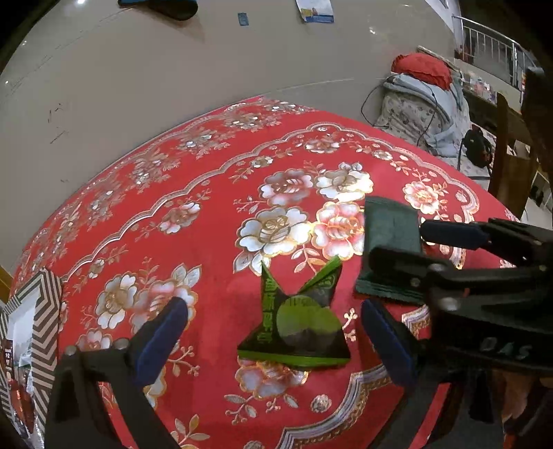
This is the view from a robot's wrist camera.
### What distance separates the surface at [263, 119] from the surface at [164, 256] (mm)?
Around 317 mm, point to point.

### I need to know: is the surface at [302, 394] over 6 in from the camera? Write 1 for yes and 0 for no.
0

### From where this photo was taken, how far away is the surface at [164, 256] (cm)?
Close to 17.3 cm.

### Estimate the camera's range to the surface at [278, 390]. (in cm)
The surface at [278, 390] sits about 9.8 cm away.

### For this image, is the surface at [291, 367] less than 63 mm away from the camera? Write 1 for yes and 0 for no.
0

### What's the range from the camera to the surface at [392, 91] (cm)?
Close to 77.4 cm.

